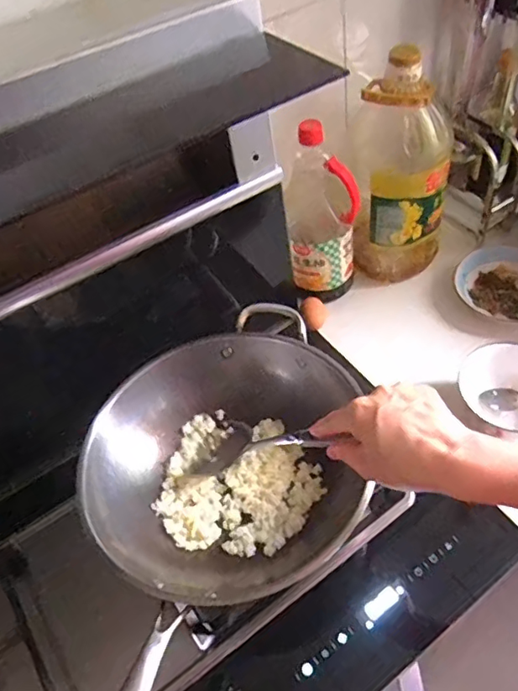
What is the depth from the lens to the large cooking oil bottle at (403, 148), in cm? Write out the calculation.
Opposite edges: (403, 42), (403, 280)
Physical size across the line of sight ≈ 35.7 cm
Apparent size = 280 - 42 = 238 px
Focal length ≈ 550 px
Depth = focal length * physical size / apparent size = 550 * 35.7 / 238 = 82.5 cm
